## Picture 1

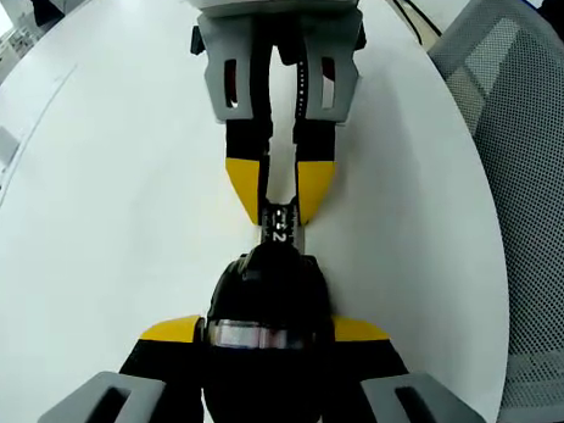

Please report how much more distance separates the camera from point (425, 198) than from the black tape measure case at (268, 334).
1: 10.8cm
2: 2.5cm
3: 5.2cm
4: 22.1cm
1
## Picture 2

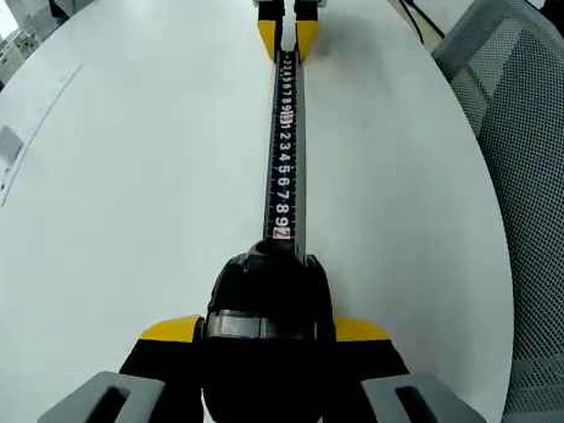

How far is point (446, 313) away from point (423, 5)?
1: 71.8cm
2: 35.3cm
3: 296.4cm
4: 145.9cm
3
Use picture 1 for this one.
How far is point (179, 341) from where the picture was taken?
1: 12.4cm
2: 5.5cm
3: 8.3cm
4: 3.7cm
3
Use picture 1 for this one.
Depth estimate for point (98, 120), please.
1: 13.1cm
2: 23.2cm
2
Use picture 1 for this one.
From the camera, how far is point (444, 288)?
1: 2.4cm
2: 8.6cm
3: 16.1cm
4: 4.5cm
3
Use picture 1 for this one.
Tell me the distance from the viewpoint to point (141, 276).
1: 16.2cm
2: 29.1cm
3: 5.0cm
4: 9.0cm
1
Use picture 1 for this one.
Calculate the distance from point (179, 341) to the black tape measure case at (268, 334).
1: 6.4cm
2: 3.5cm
2
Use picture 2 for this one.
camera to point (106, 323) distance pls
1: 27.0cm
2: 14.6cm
2
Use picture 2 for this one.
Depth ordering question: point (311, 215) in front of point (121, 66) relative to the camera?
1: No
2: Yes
2
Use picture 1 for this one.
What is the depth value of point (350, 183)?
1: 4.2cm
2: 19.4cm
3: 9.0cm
2
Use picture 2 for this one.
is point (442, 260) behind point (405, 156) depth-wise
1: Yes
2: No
2
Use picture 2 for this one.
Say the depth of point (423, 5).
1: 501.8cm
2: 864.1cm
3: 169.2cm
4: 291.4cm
3
